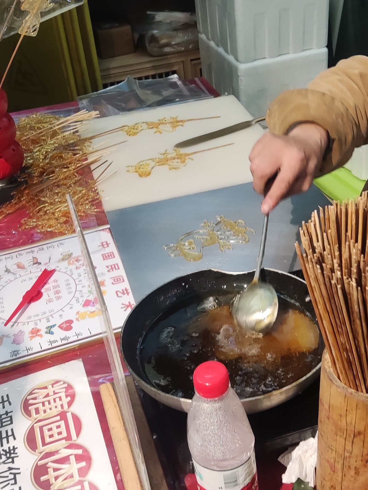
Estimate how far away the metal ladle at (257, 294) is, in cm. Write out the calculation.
Edges: (268, 216), (231, 312)
Actual size ≈ 13.3 cm
Size in pixels = √((268 - 231)² + (312 - 216)²) = 103 px
Focal length ≈ 630 px
Distance from the camera = focal length × actual size / size in pixels = 630 × 13.3 / 103 = 81.3 cm
